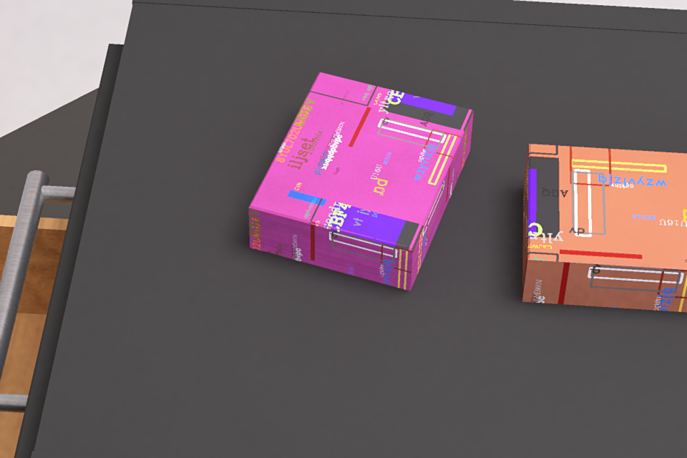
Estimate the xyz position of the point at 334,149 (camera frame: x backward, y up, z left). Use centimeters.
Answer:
(-79.4, 3.4, 0.4)

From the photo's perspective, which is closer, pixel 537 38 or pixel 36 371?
pixel 36 371

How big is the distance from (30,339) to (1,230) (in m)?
0.072

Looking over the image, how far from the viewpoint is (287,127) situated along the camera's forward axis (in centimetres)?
84.1

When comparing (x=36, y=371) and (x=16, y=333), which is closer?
(x=36, y=371)

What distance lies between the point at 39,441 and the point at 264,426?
8.7cm

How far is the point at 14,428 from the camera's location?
3.262 feet

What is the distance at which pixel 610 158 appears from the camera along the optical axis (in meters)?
0.791

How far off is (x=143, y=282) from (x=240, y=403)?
0.076 meters

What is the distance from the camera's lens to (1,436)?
0.990 m

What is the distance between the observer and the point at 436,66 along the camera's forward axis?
869 mm

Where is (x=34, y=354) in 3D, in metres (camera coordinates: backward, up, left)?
(-1.028, -0.069, 0.170)

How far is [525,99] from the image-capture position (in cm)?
85.5

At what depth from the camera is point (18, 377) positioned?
1017 mm

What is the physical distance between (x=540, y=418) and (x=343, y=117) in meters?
0.163

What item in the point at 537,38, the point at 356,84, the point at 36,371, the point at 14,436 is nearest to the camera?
the point at 36,371

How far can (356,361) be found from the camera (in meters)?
0.751

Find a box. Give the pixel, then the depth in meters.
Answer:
(361, 180), 0.782 meters
